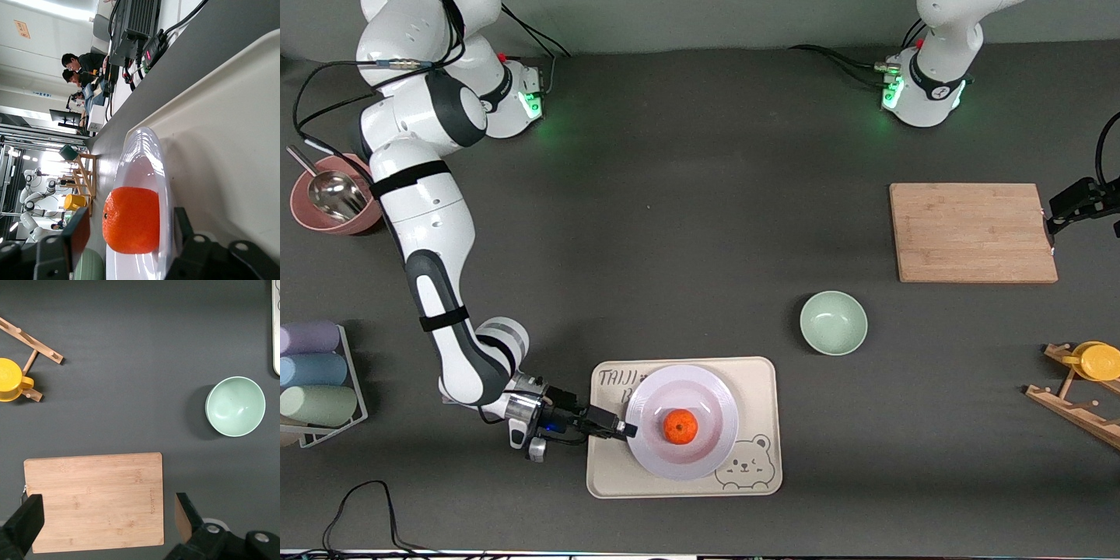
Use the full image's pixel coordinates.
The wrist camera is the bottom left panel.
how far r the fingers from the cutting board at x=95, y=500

About 41.6cm.

